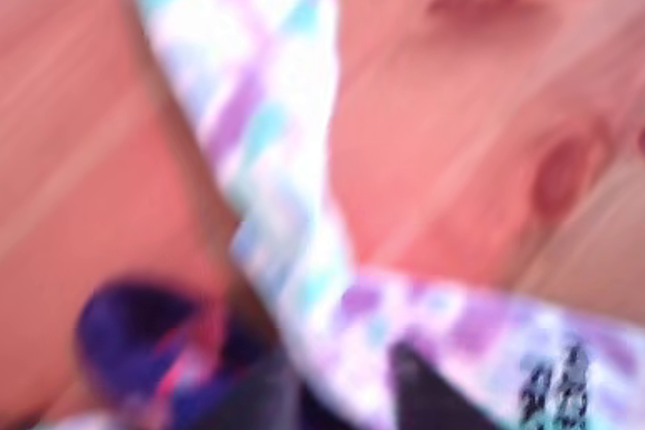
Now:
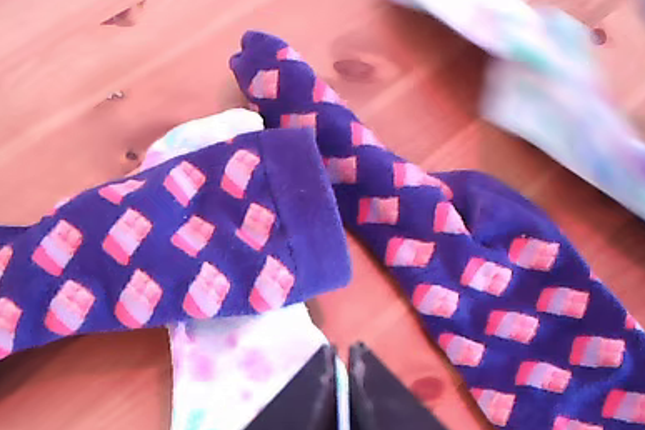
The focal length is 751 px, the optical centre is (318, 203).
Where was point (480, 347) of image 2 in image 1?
out of view
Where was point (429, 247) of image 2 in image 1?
out of view
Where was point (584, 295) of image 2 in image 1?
out of view
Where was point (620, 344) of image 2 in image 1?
out of view
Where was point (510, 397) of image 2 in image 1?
out of view
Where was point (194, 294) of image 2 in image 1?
out of view
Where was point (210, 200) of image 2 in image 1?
out of view
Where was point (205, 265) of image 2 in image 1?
out of view
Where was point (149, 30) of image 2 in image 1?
out of view
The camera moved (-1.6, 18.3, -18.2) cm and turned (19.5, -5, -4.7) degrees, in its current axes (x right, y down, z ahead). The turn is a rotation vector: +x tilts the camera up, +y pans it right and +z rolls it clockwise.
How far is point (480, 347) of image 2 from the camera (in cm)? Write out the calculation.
Match in image 1: out of view, so can't triangulate
Depth by eye: about 33.5 cm
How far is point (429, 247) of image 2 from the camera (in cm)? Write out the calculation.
Match in image 1: out of view, so can't triangulate
Depth by eye: about 35.0 cm
